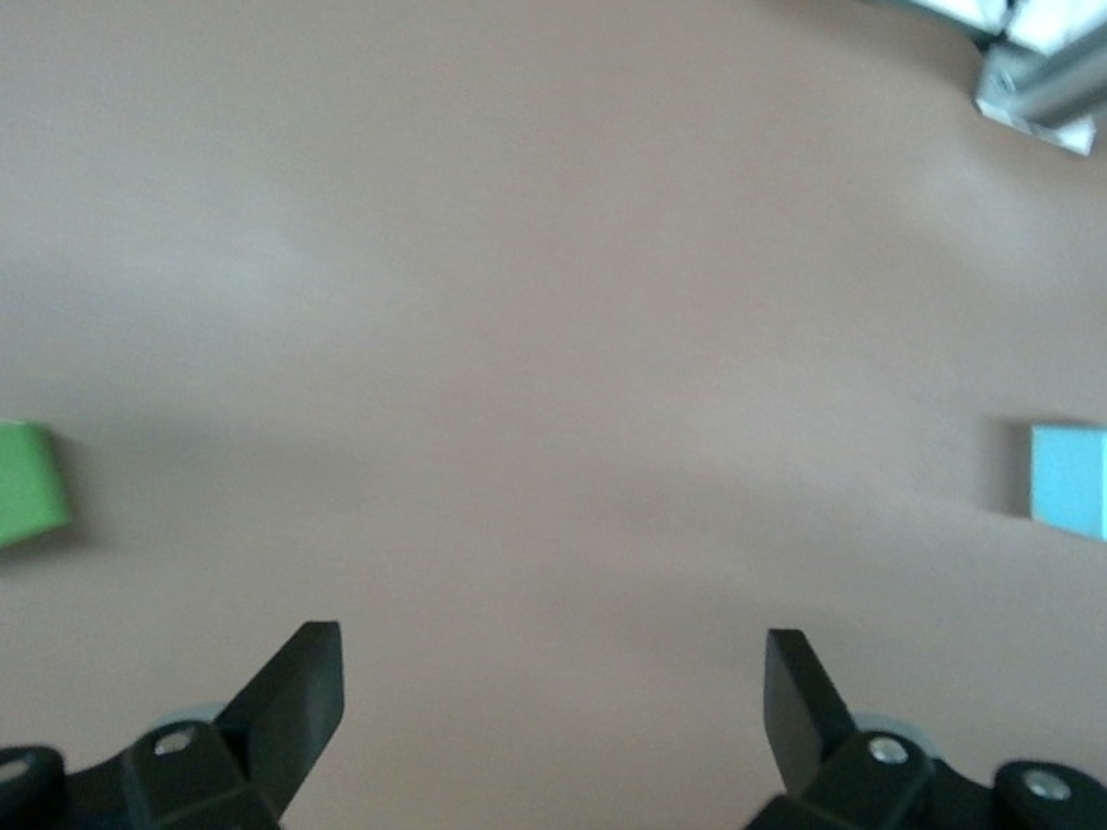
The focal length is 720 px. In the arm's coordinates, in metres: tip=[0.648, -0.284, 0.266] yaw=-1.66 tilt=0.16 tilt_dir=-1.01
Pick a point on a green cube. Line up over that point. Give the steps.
Green cube: pixel (34, 505)
Going straight down, the gripper lands at: (526, 502)
Offset right in the image ≈ -0.257 m
Offset up in the image ≈ 0.011 m
Image right, in the arm's axes = (cos(yaw), sin(yaw)) = (cos(-1.66), sin(-1.66)) = (-0.089, -0.996)
Image up, in the arm's axes = (-sin(yaw), cos(yaw)) = (0.996, -0.089)
Move = offset right · image right + offset up · image up = -0.257 · (-0.089, -0.996) + 0.011 · (0.996, -0.089) = (0.034, 0.255) m
Goal = tip + move = (0.648, -0.284) + (0.034, 0.255) = (0.682, -0.029) m
Length of the move = √(0.034² + 0.255²) = 0.257 m
Lined up to begin with (within 0.02 m)? 0.257 ≥ 0.02, so no
